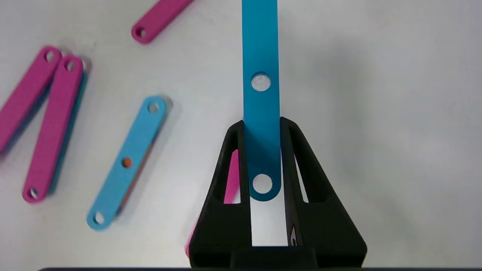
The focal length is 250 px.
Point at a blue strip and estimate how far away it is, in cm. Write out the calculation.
Position in the image: (258, 57)
Edges: (243, 100), (279, 99)
Apparent span = √((279 − 243)² + (100 − 99)²) = 36 px
Actual span ≈ 1.8 cm
Depth = focal length × actual span / apparent span = 250 × 1.8 / 36 = 12.5 cm
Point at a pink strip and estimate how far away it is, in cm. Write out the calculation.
Position in the image: (64, 89)
Edges: (33, 202), (73, 56)
Apparent span = √((73 − 33)² + (202 − 56)²) = 151 px
Actual span ≈ 12.7 cm
Depth = focal length × actual span / apparent span = 250 × 12.7 / 151 = 21.0 cm
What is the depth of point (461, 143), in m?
0.193
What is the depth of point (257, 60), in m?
0.122
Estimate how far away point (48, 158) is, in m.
0.203
